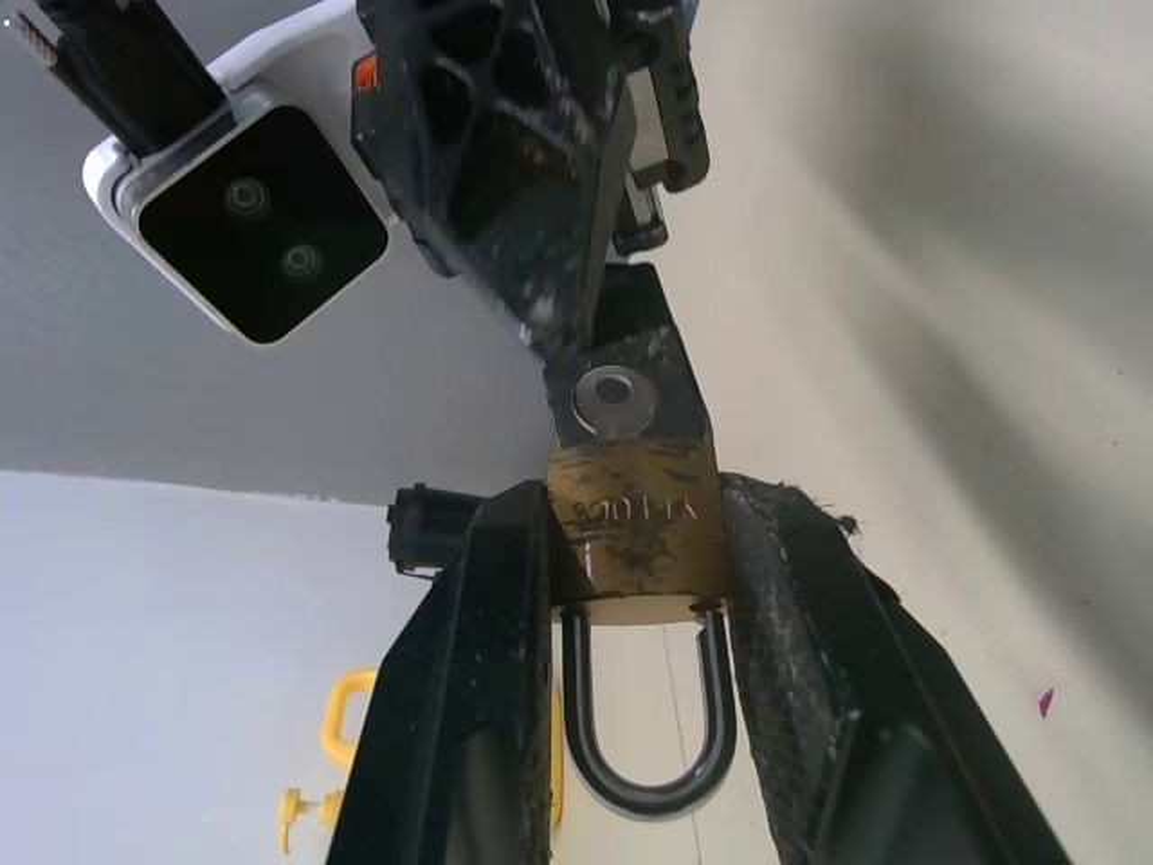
**Question:** Measure the width of the small golden-brass padlock at pixel 635,500 from the image. Report lengths in m. No need to be exact.
**Answer:** approximately 0.02 m

